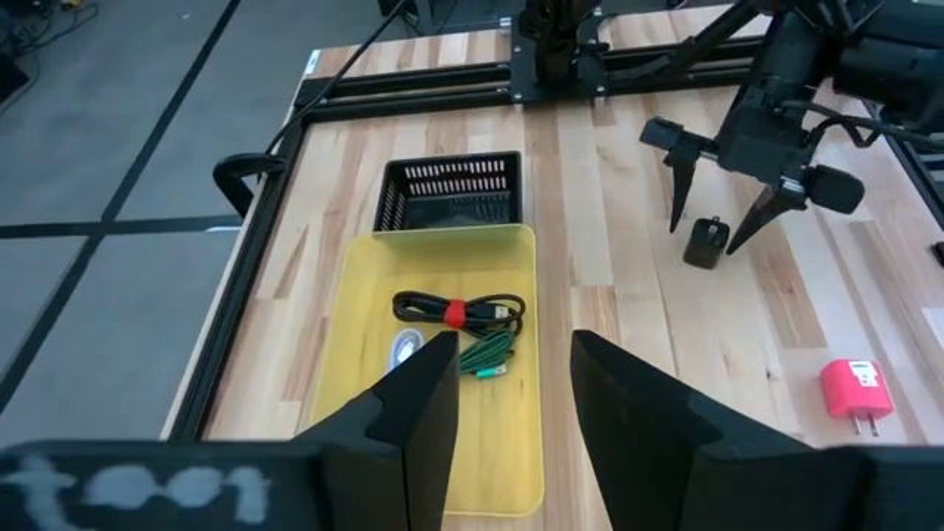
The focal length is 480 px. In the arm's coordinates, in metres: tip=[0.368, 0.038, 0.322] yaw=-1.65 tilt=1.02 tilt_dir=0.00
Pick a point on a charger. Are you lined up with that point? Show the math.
Charger: at (857, 396)
Going straight down, the gripper lands: below the image
Gap right in the image: about 0.245 m
Gap up in the image: about 0.094 m
Image right, in the arm's axes = (cos(yaw), sin(yaw)) = (cos(-1.65), sin(-1.65)) = (-0.079, -0.997)
Image up, in the arm's axes = (-sin(yaw), cos(yaw)) = (0.997, -0.079)
Move = gap right * image right + gap up * image up = 0.245 * (-0.079, -0.997) + 0.094 * (0.997, -0.079) = (0.074, -0.252) m
Goal = tip + move = (0.368, 0.038) + (0.074, -0.252) = (0.442, -0.214) m
Distance to move = sqrt(0.074^2 + (-0.252)^2) = 0.263 m
Lined up (within 0.02 m)? 0.263 >= 0.02, so no
